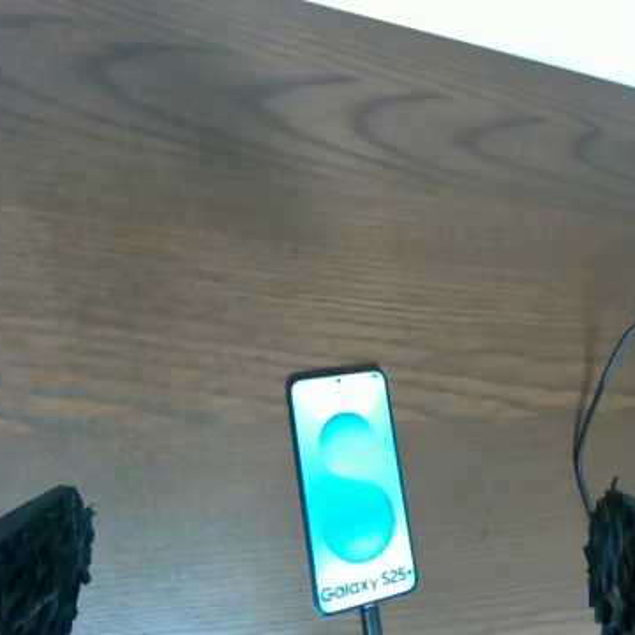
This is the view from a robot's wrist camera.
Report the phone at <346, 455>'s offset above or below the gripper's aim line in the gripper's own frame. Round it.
The gripper's vertical error to the phone at <346, 455>, expressed in its own frame, is 19 centimetres down.
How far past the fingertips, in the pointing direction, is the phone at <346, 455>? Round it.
The fingertips would come level with the phone at <346, 455> after a forward move of 25 centimetres.
